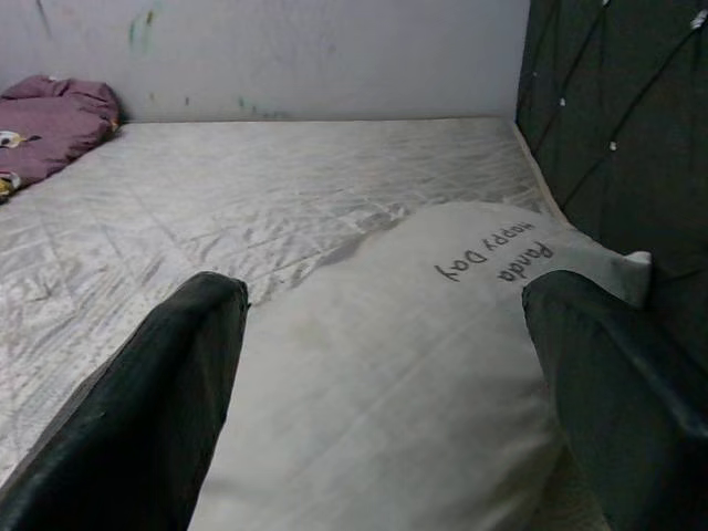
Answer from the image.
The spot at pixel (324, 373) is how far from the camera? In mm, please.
The spot at pixel (324, 373) sits about 343 millimeters away.
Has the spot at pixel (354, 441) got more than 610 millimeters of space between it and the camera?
no
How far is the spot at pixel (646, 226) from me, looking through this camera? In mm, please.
That's 519 millimeters.
